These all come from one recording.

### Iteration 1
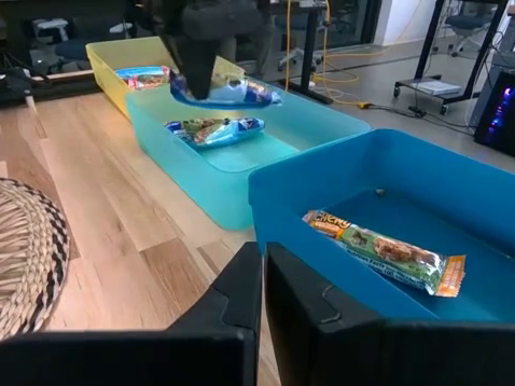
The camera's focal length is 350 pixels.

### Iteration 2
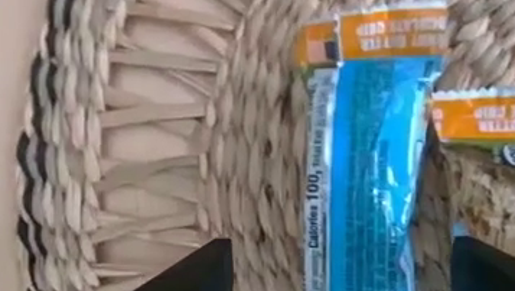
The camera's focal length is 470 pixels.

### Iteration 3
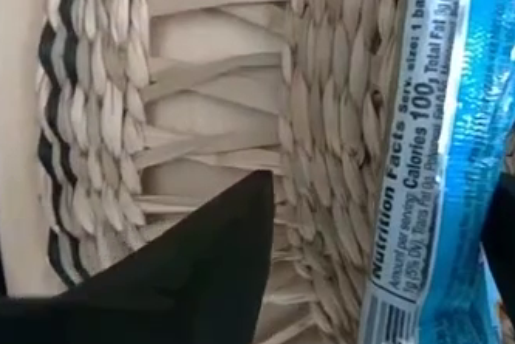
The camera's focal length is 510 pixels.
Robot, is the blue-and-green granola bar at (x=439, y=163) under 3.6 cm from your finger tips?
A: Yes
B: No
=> A: Yes
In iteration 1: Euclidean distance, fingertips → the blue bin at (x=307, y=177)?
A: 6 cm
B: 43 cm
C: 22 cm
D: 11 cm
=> C: 22 cm
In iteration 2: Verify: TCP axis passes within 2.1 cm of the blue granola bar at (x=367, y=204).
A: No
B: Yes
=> B: Yes
